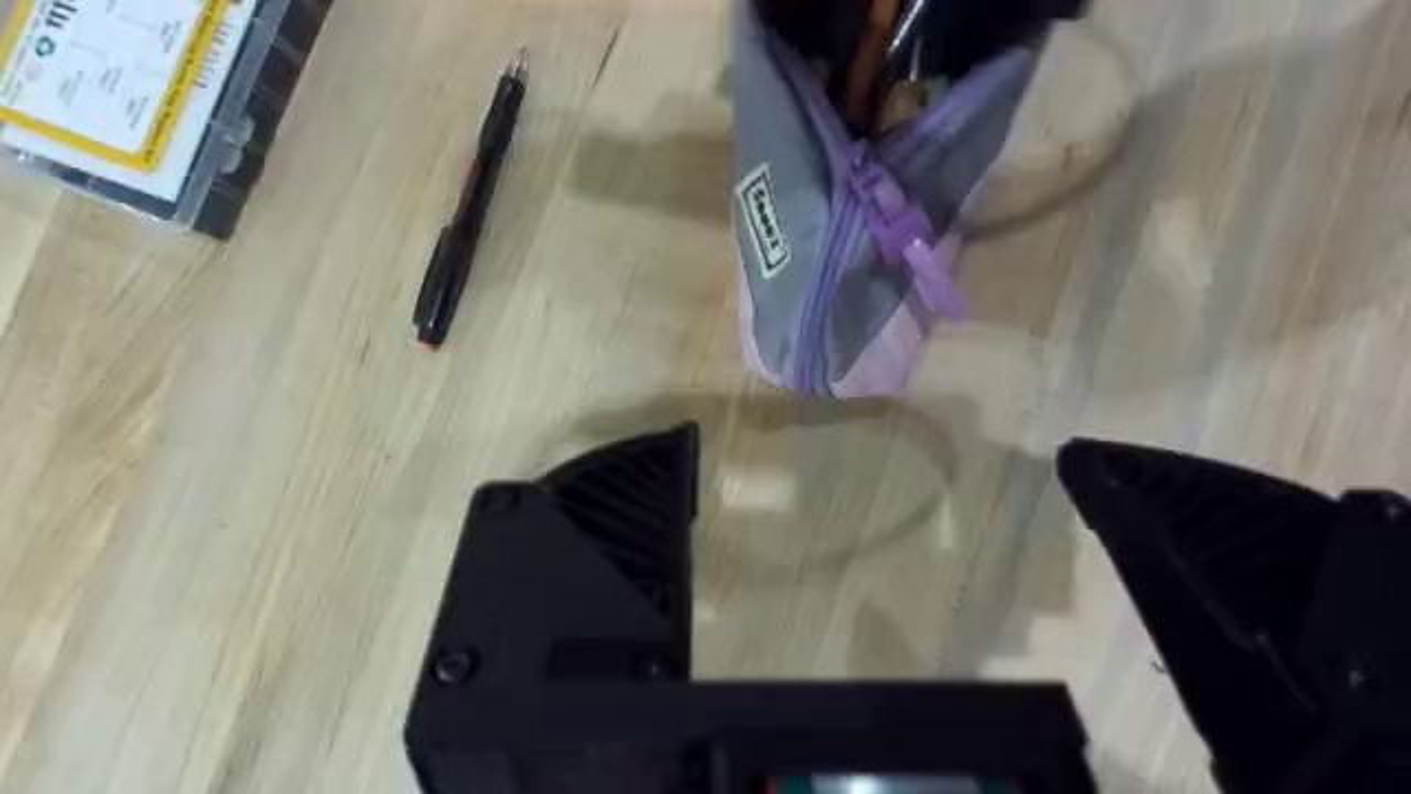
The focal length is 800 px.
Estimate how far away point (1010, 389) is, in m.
0.343
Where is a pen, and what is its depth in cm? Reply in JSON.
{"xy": [448, 272], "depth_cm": 36.1}
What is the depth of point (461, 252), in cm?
36.3
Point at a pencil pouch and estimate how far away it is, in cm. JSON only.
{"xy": [849, 206], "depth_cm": 27.1}
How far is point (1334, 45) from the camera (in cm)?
34.6
